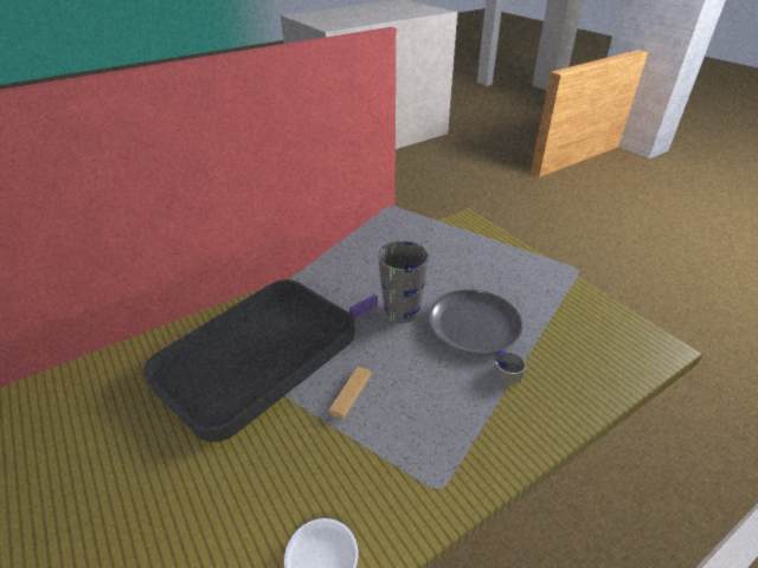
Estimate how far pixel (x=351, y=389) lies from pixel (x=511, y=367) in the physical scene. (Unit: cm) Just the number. 24.4
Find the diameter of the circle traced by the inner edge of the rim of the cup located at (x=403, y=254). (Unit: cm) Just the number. 7.4
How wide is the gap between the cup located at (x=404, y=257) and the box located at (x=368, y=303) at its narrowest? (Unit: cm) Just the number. 1.3
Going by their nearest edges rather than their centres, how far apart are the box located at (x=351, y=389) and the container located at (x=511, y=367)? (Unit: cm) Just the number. 18.5
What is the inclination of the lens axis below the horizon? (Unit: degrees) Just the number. 39
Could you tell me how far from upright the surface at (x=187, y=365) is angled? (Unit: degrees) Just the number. 90
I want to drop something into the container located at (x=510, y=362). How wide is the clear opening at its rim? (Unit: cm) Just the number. 4.0
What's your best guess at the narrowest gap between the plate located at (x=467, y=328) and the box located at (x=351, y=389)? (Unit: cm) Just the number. 12.4
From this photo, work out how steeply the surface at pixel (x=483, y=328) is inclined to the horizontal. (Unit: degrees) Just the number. 0
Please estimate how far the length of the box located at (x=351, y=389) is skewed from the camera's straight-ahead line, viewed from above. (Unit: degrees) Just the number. 26
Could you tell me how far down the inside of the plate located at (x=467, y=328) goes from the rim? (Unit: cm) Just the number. 1.1
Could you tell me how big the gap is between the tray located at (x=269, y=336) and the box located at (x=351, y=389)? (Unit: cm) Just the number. 4.7
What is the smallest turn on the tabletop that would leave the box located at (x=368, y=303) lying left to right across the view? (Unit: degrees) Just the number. 39
